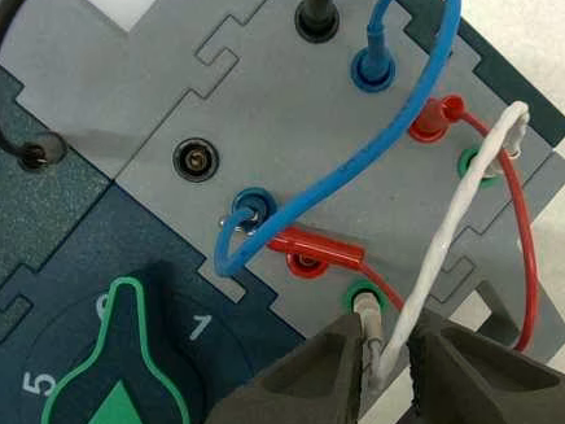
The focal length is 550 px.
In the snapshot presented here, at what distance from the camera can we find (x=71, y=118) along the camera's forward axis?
17.7 centimetres

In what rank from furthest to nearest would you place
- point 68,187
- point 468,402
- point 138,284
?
point 68,187 → point 138,284 → point 468,402

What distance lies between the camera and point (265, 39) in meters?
0.172

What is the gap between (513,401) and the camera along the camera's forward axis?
0.079 metres

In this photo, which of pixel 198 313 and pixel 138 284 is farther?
pixel 198 313

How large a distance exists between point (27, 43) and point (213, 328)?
0.337 ft

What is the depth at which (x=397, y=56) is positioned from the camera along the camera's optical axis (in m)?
0.170

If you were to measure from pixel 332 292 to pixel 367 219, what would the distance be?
0.085 ft

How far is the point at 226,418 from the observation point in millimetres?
79

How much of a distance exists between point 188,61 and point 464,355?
121 millimetres

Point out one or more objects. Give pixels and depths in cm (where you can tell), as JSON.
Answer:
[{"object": "grey panel", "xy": [310, 121], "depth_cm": 17.3}, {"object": "white plug", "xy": [368, 314]}]

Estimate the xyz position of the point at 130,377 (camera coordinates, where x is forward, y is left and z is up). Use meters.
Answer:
(0.160, 0.042, -0.047)

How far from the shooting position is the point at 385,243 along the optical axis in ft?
0.571

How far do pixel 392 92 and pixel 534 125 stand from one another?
0.154 feet

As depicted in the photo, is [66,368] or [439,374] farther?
[66,368]

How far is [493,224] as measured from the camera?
0.563 ft

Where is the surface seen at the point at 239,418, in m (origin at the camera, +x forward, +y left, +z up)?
(0.079, 0.006, -0.029)

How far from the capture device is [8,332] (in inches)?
7.18
